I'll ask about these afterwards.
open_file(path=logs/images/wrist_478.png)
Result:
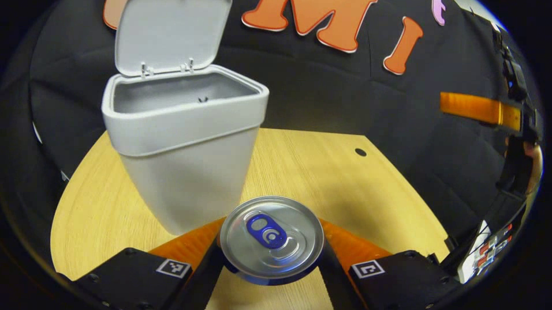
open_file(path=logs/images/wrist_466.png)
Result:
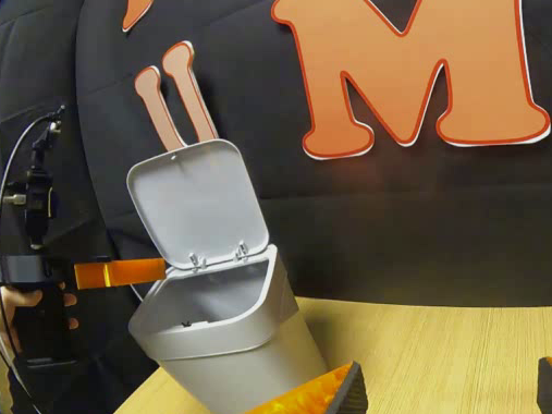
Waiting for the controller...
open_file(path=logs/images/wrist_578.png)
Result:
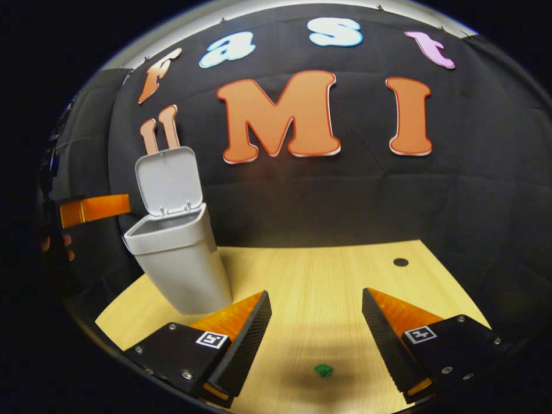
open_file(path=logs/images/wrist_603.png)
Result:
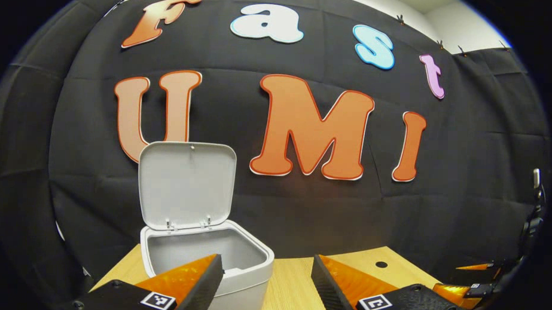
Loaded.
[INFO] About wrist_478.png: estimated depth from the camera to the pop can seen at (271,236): 0.11 m
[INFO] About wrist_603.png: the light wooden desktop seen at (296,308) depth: 0.36 m
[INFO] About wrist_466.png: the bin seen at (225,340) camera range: 0.38 m
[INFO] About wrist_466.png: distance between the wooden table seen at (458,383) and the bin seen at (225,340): 0.36 m
